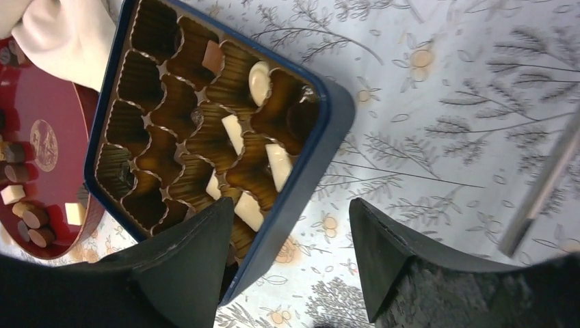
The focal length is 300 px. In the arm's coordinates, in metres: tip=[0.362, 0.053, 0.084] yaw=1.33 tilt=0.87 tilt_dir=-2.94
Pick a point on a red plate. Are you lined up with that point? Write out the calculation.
Red plate: pixel (49, 106)
Spot straight below the gripper: (340, 181)
Error right in the image ≈ -0.390 m
Error up in the image ≈ 0.073 m
Image right, in the arm's axes = (cos(yaw), sin(yaw)) = (cos(1.33), sin(1.33)) = (0.238, 0.971)
Image up, in the arm's axes = (-sin(yaw), cos(yaw)) = (-0.971, 0.238)
Move = error right × image right + error up × image up = -0.390 × (0.238, 0.971) + 0.073 × (-0.971, 0.238) = (-0.164, -0.361) m
New position = tip + move = (0.362, 0.053) + (-0.164, -0.361) = (0.198, -0.308) m
Distance to move = √((-0.164)² + (-0.361)²) = 0.397 m
Lined up (within 0.02 m)? 0.397 ≥ 0.02, so no
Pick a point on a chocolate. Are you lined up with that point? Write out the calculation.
Chocolate: pixel (43, 237)
Spot straight below the gripper: (340, 181)
Error right in the image ≈ -0.411 m
Error up in the image ≈ -0.103 m
Image right, in the arm's axes = (cos(yaw), sin(yaw)) = (cos(1.33), sin(1.33)) = (0.238, 0.971)
Image up, in the arm's axes = (-sin(yaw), cos(yaw)) = (-0.971, 0.238)
Move = error right × image right + error up × image up = -0.411 × (0.238, 0.971) + (-0.103) × (-0.971, 0.238) = (0.002, -0.424) m
New position = tip + move = (0.362, 0.053) + (0.002, -0.424) = (0.364, -0.371) m
Distance to move = √(0.002² + (-0.424)²) = 0.424 m
Lined up (within 0.02 m)? 0.424 ≥ 0.02, so no
